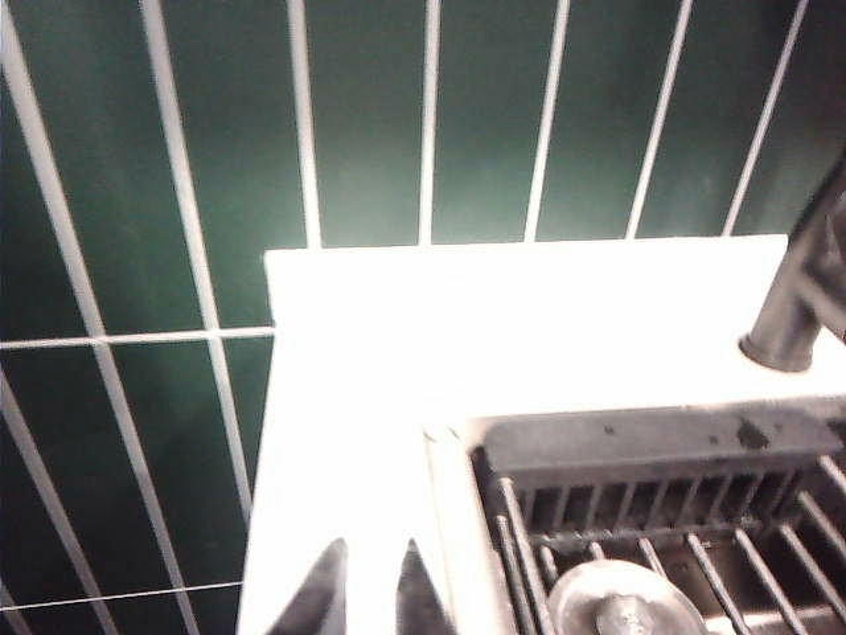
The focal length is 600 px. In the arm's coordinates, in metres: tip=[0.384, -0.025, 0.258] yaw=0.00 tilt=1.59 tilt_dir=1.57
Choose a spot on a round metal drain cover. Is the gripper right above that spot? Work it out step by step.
Round metal drain cover: pixel (603, 595)
Going straight down, the gripper lands: below the picture
Offset right in the picture ≈ 0.099 m
Offset up in the picture ≈ 0.150 m
Picture right, in the arm's axes = (cos(yaw), sin(yaw)) = (cos(0.00), sin(0.00)) = (1.000, 0.000)
Picture up, in the arm's axes = (-sin(yaw), cos(yaw)) = (0.000, 1.000)
Move = offset right × picture right + offset up × picture up = 0.099 × (1.000, 0.000) + 0.150 × (0.000, 1.000) = (0.099, 0.150) m
New position = tip + move = (0.384, -0.025) + (0.099, 0.150) = (0.483, 0.125) m
Distance to move = √(0.099² + 0.150²) = 0.180 m
Lined up (within 0.02 m)? 0.180 ≥ 0.02, so no
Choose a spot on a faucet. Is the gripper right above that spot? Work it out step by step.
Faucet: pixel (807, 298)
Going straight down, the gripper lands: below the picture
Offset right in the picture ≈ 0.239 m
Offset up in the picture ≈ 0.272 m
Picture right, in the arm's axes = (cos(yaw), sin(yaw)) = (cos(0.00), sin(0.00)) = (1.000, 0.000)
Picture up, in the arm's axes = (-sin(yaw), cos(yaw)) = (0.000, 1.000)
Move = offset right × picture right + offset up × picture up = 0.239 × (1.000, 0.000) + 0.272 × (0.000, 1.000) = (0.239, 0.272) m
New position = tip + move = (0.384, -0.025) + (0.239, 0.272) = (0.623, 0.247) m
Distance to move = √(0.239² + 0.272²) = 0.362 m
Lined up (within 0.02 m)? 0.362 ≥ 0.02, so no
